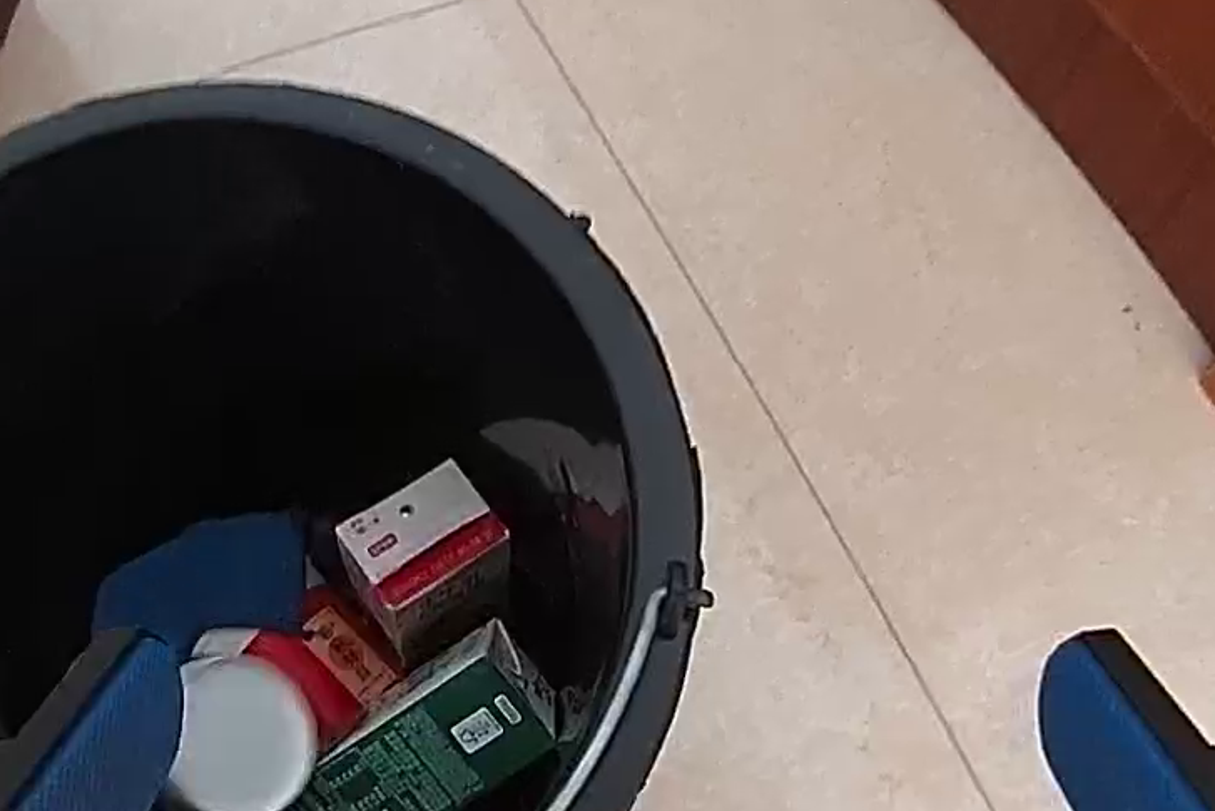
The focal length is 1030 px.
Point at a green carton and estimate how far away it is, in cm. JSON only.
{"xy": [472, 721], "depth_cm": 30.3}
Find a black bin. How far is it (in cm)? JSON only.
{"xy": [156, 313], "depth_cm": 31.7}
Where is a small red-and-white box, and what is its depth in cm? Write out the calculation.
Location: (425, 555)
Edge pixels: (365, 603), (497, 515)
Apparent span = sqrt((497 - 365)**2 + (603 - 515)**2) = 159 px
True span ~ 5.4 cm
Depth = focal length * true span / apparent span = 1030 * 5.4 / 159 = 35.0 cm
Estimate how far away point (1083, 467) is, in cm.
49.9
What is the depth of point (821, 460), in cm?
49.1
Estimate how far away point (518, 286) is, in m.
0.261
